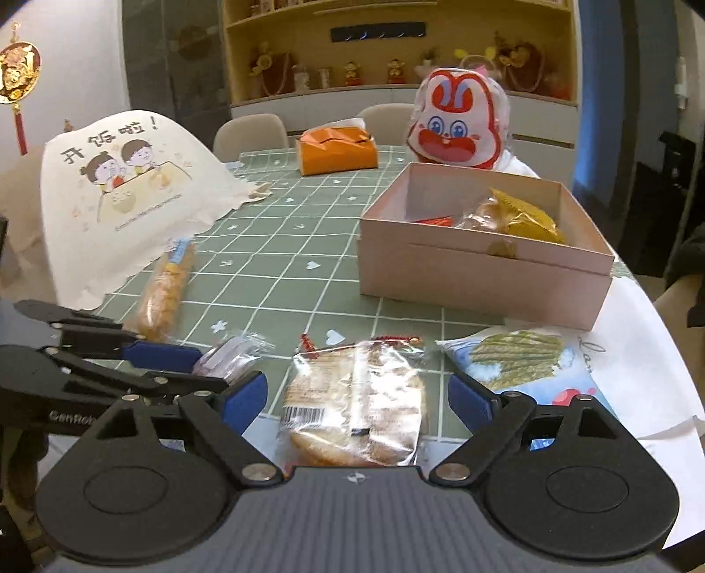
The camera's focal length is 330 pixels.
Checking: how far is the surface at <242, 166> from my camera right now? Approximately 75.5 cm.
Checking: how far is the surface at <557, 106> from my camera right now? 103.8 cm.
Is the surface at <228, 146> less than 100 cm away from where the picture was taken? No
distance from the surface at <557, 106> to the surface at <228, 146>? Close to 149.2 cm.
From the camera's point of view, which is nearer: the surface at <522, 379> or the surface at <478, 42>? Pretty sure it's the surface at <522, 379>.
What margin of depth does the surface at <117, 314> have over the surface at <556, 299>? By about 6.6 cm.
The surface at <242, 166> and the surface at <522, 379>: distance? Around 79.8 cm.
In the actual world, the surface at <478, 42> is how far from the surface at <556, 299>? Just about 161.8 cm.
